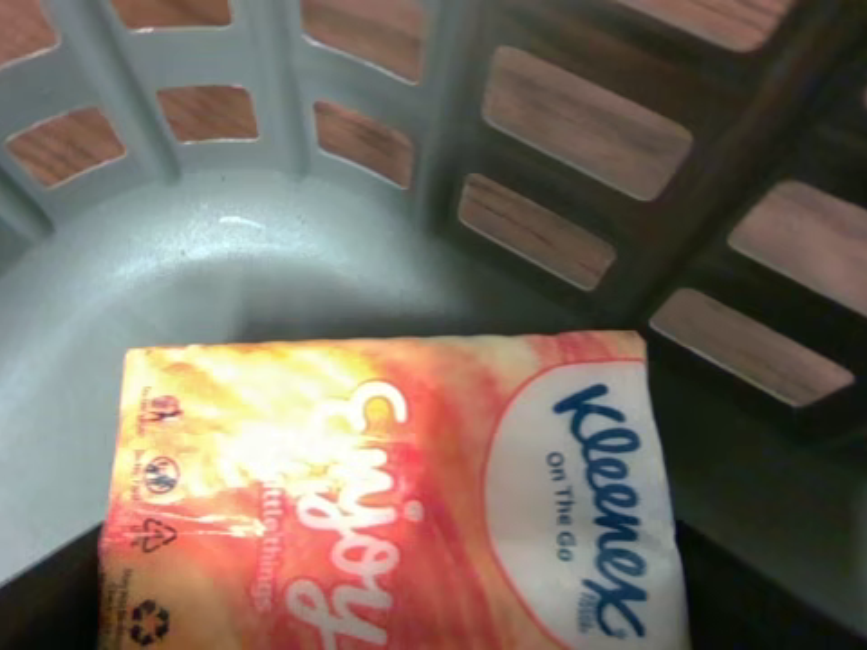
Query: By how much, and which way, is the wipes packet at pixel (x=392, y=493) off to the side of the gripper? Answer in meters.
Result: 0.001 m to the right.
